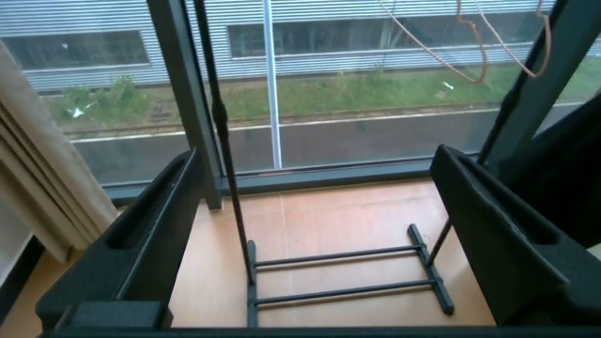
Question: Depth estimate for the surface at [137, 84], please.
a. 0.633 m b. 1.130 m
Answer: b.

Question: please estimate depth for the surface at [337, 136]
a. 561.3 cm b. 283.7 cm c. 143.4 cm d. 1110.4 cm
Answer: c.

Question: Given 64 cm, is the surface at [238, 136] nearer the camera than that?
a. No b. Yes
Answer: a.

